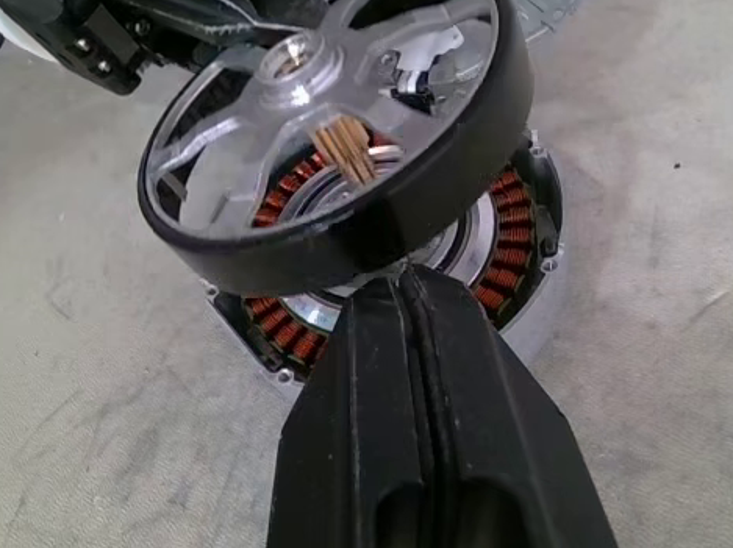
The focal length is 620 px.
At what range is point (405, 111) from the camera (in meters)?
0.103

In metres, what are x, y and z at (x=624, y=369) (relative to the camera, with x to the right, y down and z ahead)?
(0.060, 0.022, 0.146)

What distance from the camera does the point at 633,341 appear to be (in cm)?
14.9

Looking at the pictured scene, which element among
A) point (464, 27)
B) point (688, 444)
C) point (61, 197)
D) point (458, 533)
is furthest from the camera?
point (61, 197)

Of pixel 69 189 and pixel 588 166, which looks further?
pixel 69 189

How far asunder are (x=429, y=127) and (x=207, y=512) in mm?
111

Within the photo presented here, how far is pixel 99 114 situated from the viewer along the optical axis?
27.2 cm

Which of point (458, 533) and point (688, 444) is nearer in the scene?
point (458, 533)

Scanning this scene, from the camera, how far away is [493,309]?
0.442 ft

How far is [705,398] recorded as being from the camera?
138 mm

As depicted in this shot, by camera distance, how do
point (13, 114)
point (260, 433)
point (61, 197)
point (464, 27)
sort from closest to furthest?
1. point (464, 27)
2. point (260, 433)
3. point (61, 197)
4. point (13, 114)

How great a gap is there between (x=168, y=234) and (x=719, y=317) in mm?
126

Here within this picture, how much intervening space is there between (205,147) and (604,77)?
138mm

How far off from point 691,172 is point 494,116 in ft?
0.348

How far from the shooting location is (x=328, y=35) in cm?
11.7

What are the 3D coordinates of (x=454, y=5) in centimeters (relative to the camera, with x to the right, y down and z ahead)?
(1.6, -4.9, 11.0)

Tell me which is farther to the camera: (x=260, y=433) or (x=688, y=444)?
(x=260, y=433)

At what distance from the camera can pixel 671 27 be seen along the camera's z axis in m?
0.200

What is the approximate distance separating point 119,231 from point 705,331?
189 millimetres

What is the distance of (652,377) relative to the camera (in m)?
0.144

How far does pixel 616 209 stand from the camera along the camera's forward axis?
170 millimetres

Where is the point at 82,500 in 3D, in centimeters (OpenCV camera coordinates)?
(-7.7, 6.2, 16.5)

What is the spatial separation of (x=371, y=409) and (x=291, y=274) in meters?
0.035
